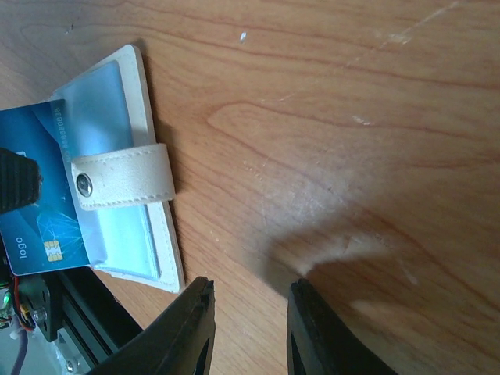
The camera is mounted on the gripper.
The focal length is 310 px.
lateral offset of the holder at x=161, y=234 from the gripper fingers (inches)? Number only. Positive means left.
+1.5
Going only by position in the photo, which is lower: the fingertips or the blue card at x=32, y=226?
the fingertips
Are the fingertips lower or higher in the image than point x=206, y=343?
higher
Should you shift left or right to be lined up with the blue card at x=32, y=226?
left
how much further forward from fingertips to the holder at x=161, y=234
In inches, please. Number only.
1.4
